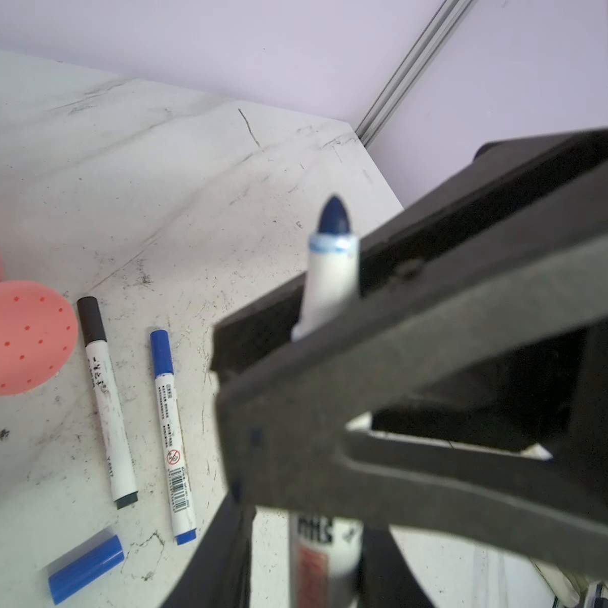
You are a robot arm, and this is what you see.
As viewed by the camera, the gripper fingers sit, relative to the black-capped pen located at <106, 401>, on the right.
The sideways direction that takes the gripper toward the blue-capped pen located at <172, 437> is left.
